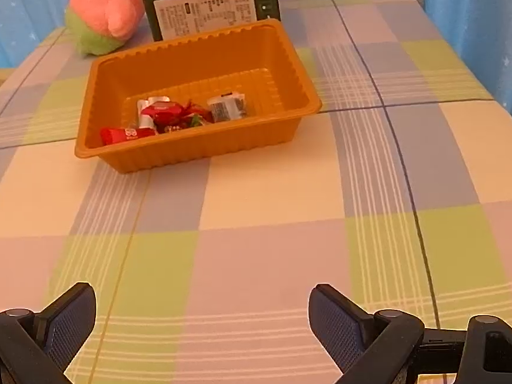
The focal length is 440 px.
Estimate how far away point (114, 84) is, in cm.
61.9
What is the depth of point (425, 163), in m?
0.444
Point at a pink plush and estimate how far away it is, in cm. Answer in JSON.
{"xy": [103, 13], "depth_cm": 70.3}
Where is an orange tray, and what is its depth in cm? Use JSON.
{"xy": [254, 61], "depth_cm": 61.3}
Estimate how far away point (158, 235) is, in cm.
45.1
